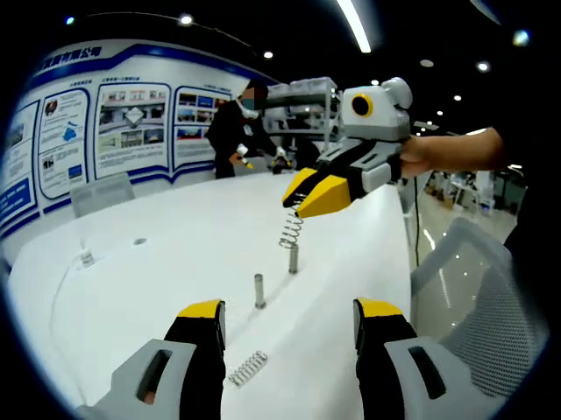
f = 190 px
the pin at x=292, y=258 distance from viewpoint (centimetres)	31.9
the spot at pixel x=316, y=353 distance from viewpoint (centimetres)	17.6
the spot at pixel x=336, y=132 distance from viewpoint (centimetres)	236.3
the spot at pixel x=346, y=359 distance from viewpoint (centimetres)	16.3
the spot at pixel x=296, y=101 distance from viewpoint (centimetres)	248.5
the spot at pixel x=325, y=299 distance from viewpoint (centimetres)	26.7
